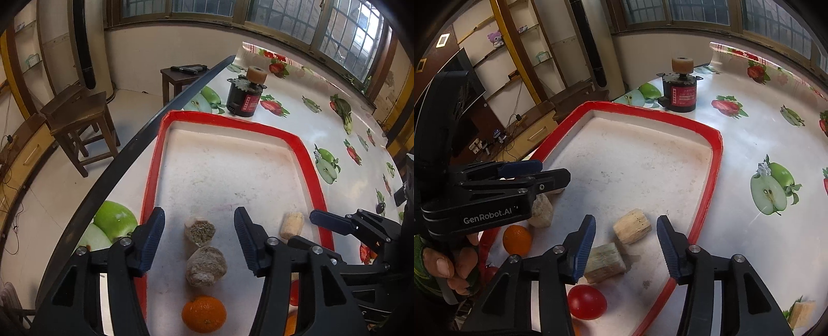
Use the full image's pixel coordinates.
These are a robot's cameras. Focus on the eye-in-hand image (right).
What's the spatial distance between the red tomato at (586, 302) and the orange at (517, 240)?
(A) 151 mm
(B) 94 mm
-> B
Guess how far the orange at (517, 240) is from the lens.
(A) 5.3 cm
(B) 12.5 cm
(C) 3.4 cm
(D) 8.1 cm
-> B
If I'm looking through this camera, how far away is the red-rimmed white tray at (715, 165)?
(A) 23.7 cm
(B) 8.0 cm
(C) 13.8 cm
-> C
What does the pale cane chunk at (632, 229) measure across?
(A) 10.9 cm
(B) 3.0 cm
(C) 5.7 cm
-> B
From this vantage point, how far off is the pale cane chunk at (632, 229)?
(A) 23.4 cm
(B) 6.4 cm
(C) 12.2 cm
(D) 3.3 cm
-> C
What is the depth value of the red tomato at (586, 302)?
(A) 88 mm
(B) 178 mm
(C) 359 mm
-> A
